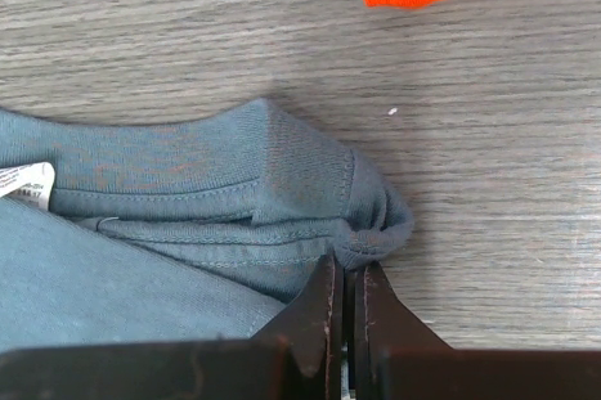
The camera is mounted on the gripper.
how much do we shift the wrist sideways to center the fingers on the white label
left 104 mm
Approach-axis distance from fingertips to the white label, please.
26 mm
